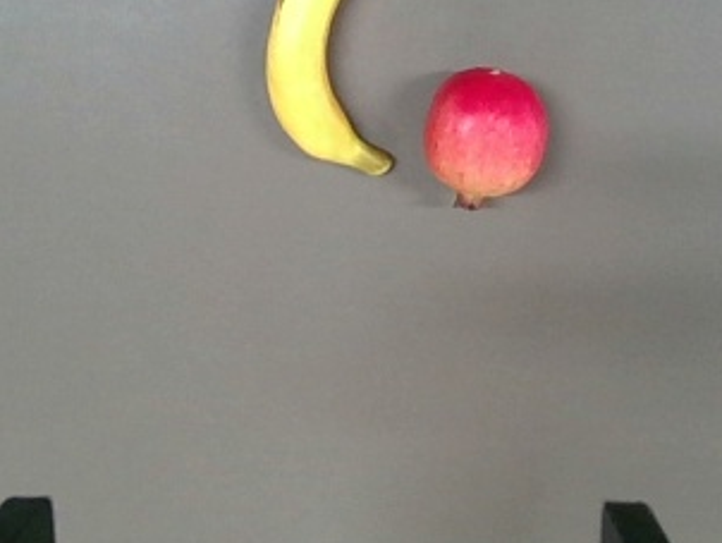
How far away does the spot at pixel x=455, y=245 sit from the point where this was shot? (in millimetres) Number only.
Answer: 625
I'm wondering how far the spot at pixel x=352, y=395 is from the spot at pixel x=345, y=362. (in millimetres) Number only.
Answer: 25
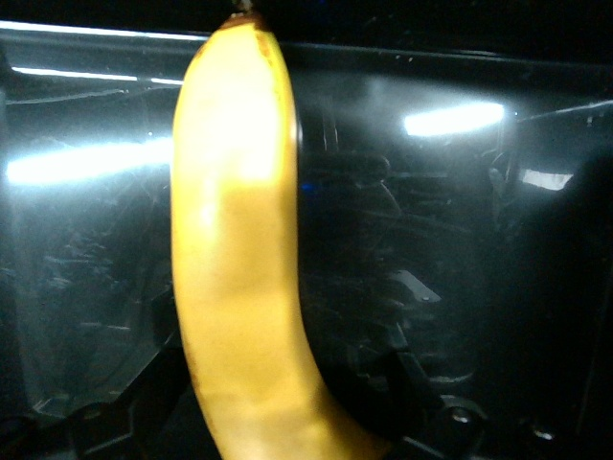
How far away does the spot at pixel x=79, y=349 sit from the point where this was shot? (in millimetres) Number only.
Answer: 145
I'm wondering how far the spot at pixel x=16, y=294 is from the spot at pixel x=116, y=164. (in millimetres) Number only.
Answer: 66
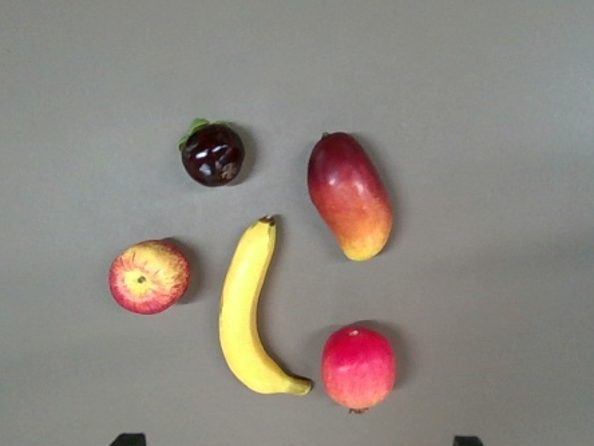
How far away does the spot at pixel x=182, y=410 sit from the point where this was shot? (in millimetres) Number only.
Answer: 582
I'm wondering how far the spot at pixel x=182, y=410 is from the spot at pixel x=377, y=153. (in millimetres) Number only.
Answer: 357
